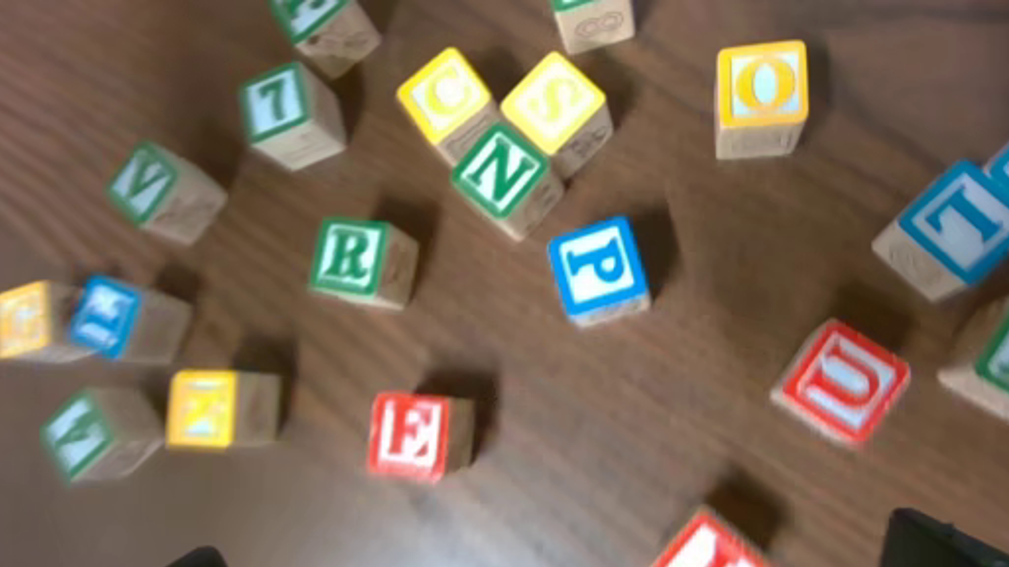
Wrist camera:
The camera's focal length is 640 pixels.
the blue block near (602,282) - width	2.9 centimetres
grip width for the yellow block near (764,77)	2.9 centimetres
